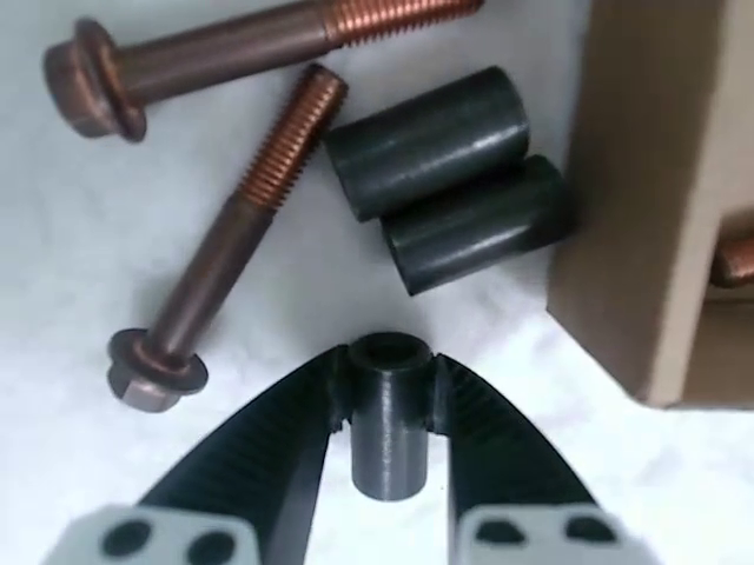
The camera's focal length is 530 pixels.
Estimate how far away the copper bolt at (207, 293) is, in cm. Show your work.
Physical span: about 6.4 cm
Edge pixels: (128, 403), (320, 139)
Span in pixels = sqrt((320 - 128)^2 + (403 - 139)^2) = 326 px
Depth = focal length * physical span / span in pixels = 530 * 6.4 / 326 = 10.4 cm
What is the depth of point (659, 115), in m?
0.09
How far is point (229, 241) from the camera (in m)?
0.10
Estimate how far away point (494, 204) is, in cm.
10.3
